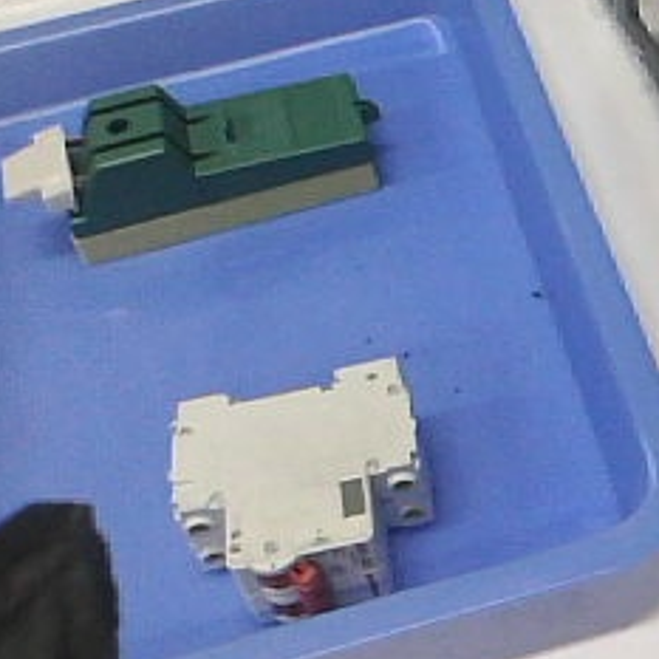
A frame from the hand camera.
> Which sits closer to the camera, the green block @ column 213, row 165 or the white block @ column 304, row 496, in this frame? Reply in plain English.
Should be the white block.
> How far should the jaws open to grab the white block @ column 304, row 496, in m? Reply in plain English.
That'd be about 0.075 m.
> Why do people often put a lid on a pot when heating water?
The lid keeps heat in, so the water boils sooner.
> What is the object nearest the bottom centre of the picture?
A white circuit breaker with a red switch
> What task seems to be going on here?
Picking up or sorting electrical parts
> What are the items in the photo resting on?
A blue plastic tray
